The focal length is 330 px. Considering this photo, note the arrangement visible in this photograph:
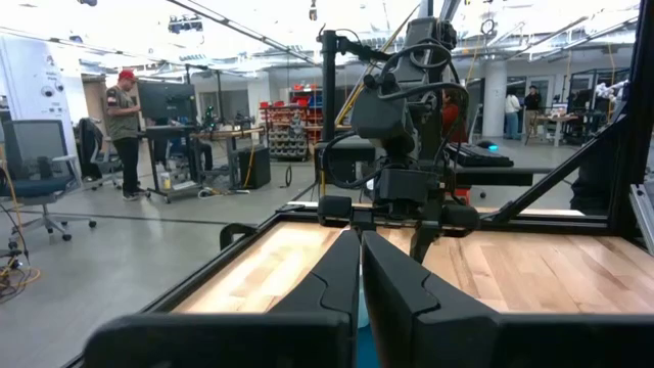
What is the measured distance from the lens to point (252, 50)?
196.24 inches

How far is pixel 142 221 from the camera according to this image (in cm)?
320.9

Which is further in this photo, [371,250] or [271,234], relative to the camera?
[271,234]

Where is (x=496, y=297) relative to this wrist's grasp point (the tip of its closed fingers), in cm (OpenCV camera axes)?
(23.0, 14.1, 36.6)

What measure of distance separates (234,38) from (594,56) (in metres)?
4.969

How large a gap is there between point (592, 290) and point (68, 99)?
230.36 inches

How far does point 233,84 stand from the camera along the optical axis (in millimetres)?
5134

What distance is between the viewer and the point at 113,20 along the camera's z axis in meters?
4.705

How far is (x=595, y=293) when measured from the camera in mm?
476

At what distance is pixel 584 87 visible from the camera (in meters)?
4.344

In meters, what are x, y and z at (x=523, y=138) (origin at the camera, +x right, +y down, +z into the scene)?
(2.561, -0.645, 4.341)

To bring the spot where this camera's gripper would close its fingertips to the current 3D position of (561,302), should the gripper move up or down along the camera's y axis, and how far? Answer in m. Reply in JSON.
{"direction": "down", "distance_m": 0.142}

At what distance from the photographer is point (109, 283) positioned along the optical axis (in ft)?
6.990

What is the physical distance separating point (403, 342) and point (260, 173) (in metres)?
4.343

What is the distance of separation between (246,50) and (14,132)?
10.186 feet

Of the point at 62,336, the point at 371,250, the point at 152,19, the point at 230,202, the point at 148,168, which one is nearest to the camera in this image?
the point at 371,250

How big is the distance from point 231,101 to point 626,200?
5.212 metres

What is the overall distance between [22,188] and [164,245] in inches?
46.30

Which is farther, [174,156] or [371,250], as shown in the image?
[174,156]

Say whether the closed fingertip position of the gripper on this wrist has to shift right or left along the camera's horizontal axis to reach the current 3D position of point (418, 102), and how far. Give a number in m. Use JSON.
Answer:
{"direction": "right", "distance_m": 0.092}

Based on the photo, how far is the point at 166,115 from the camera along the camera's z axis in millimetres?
3842

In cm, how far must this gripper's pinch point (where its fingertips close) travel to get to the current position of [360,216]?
28.3

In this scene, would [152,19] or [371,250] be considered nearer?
[371,250]

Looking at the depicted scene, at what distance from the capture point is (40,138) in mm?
2885

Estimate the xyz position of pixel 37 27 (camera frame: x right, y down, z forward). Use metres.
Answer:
(-3.804, -2.083, 4.264)

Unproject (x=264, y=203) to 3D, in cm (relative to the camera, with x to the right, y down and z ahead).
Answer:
(-71.1, 17.9, 358.3)

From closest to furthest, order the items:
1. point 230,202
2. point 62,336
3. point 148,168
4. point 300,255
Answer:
point 300,255 < point 62,336 < point 230,202 < point 148,168
